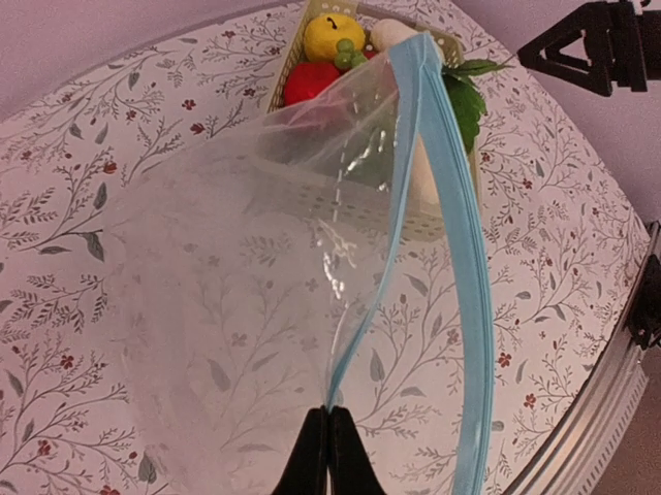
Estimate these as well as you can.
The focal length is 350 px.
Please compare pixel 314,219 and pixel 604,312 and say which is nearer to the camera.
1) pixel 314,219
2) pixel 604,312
1) pixel 314,219

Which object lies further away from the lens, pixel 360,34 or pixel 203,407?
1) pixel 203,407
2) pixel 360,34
2) pixel 360,34

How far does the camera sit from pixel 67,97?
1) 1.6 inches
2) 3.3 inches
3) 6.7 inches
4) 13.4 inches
4) 13.4 inches

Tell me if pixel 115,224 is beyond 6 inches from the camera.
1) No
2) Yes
2) Yes

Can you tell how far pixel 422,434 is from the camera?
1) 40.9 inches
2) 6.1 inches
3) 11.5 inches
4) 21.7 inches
3) 11.5 inches

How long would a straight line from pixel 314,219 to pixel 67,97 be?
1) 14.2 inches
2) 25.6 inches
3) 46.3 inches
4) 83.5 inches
1) 14.2 inches

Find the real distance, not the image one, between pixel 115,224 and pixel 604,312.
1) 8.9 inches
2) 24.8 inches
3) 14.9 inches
2) 24.8 inches

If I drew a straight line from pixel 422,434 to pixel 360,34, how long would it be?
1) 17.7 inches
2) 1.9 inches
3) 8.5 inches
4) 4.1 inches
1) 17.7 inches

